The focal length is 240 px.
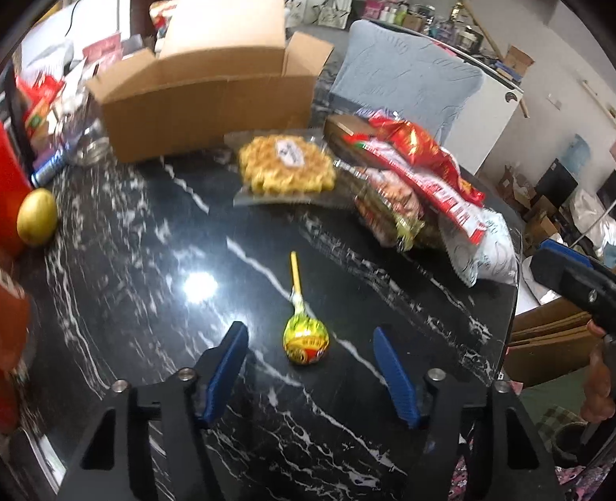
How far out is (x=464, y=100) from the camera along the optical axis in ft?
1.55

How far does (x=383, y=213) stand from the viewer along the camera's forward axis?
0.15 m

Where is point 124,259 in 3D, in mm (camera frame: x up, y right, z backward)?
(-5, -143, -149)

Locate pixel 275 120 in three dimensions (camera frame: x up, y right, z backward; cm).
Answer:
(13.8, -3.4, -22.9)

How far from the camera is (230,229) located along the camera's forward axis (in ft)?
0.59

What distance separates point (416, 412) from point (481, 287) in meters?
0.18

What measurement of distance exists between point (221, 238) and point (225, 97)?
138mm

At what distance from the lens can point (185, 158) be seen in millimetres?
225

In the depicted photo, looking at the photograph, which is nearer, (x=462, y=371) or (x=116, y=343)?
(x=116, y=343)

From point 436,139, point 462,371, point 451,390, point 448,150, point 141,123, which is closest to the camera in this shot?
point 451,390

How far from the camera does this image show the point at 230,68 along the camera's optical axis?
32.7 centimetres

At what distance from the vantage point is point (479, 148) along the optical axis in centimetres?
116.2

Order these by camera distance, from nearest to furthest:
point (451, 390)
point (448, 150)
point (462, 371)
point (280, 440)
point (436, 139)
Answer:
point (451, 390)
point (280, 440)
point (462, 371)
point (436, 139)
point (448, 150)

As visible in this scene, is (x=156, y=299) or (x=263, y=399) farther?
(x=156, y=299)

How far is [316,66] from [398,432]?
1.061 ft

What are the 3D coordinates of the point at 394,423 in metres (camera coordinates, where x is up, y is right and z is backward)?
(-0.106, 0.053, -0.114)

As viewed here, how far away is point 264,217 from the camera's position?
19.0 cm

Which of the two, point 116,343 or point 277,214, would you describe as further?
point 277,214

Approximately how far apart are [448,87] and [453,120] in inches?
3.99

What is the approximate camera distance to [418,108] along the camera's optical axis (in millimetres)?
557

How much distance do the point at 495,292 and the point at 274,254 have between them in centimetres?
21.4

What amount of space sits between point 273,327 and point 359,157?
181 millimetres

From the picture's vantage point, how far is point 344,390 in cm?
12.4
